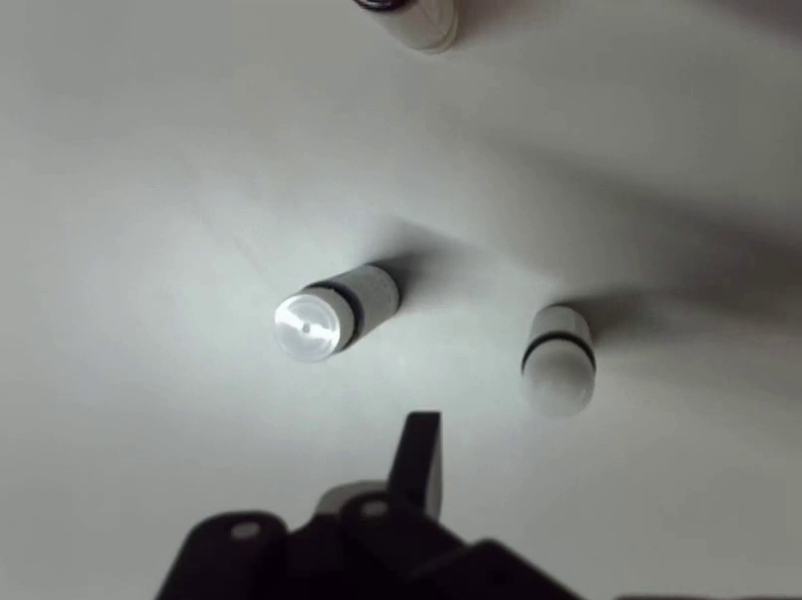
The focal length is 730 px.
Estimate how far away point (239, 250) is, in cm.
29.5
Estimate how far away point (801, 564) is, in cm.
30.4
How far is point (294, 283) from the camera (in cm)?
29.6
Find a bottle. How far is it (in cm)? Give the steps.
Pixel: (335, 310)
Endpoints: (321, 281), (352, 344)
Apparent span = √((352 - 321)² + (344 - 281)²) = 70 px
Physical span ≈ 2.2 cm
Distance from the camera = focal length · physical span / apparent span = 730 · 2.2 / 70 = 22.9 cm
